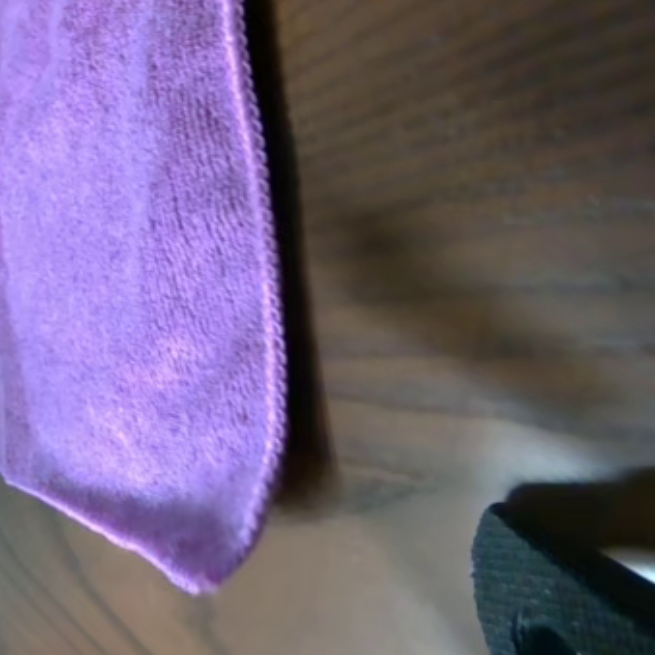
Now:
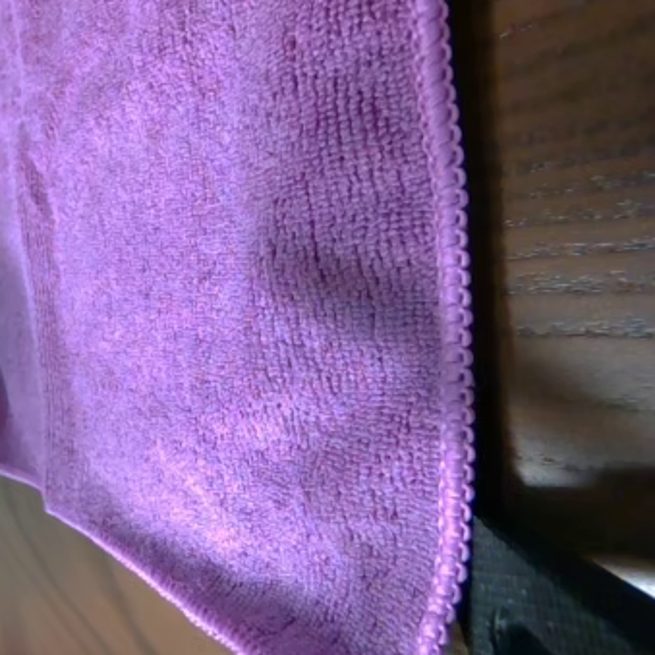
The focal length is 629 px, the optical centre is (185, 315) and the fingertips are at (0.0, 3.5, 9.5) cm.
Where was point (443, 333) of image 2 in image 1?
[261, 272]
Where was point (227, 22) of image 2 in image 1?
[118, 52]
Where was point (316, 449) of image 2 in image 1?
[196, 381]
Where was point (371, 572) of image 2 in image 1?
[235, 470]
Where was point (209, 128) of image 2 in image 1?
[111, 136]
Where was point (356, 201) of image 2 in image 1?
[202, 181]
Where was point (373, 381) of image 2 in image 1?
[229, 319]
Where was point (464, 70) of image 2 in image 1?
[261, 76]
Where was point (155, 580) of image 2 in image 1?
[87, 519]
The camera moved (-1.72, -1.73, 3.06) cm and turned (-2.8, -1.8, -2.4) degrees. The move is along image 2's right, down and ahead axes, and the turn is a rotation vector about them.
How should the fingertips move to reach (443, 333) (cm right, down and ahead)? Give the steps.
Same point in image 1: (261, 272)
Lens distortion: small
With the camera's turn undone = (261, 272) rotated by (2.8, 1.8, 2.4) degrees = (284, 244)
Disparity in x = 284 - 443 = -159 px
Pixels from centre = 284 - 185 = 99 px
Depth = (focal length * move right - pixels from centre * move ahead) / disparity = (629 * (-1.72) - 99 * 3.06) / (-159) = (-1081.88 - 302.94) / (-159) = -1384.82 / (-159) = 8.7 cm
Right of the camera = (x - centre x) * depth / focal length = (443 - 185) * 8.7 / 629 = 3.6 cm
Down from the camera = (y - centre y) * depth / focal length = (333 - 315) * 8.7 / 629 = 0.2 cm
Offset = (right, down, depth) - fingertips = (3.6, 0.2, 8.7) - (0.0, 3.5, 9.5) = (3.6, -3.3, -0.8) cm
Would closing now pinch that exact spot? no
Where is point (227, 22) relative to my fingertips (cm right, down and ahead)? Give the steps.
Same point in image 1: (118, 52)
Lens distortion: small
With the camera's turn undone = (118, 52) rotated by (2.8, 1.8, 2.4) degrees = (149, 14)
Disparity in x = 149 - 227 = -78 px
Pixels from centre = 149 - 185 = -36 px
Depth = (focal length * move right - pixels from centre * move ahead) / disparity = (629 * (-1.72) - (-36) * 3.06) / (-78) = (-1081.88 - (-110.16)) / (-78) = -971.72 / (-78) = 12.5 cm
Right of the camera = (x - centre x) * depth / focal length = (227 - 185) * 12.5 / 629 = 0.8 cm
Down from the camera = (y - centre y) * depth / focal length = (22 - 315) * 12.5 / 629 = -5.8 cm
Offset = (right, down, depth) - fingertips = (0.8, -5.8, 12.5) - (0.0, 3.5, 9.5) = (0.8, -9.3, 3.0) cm
Would closing now pinch that exact spot? no
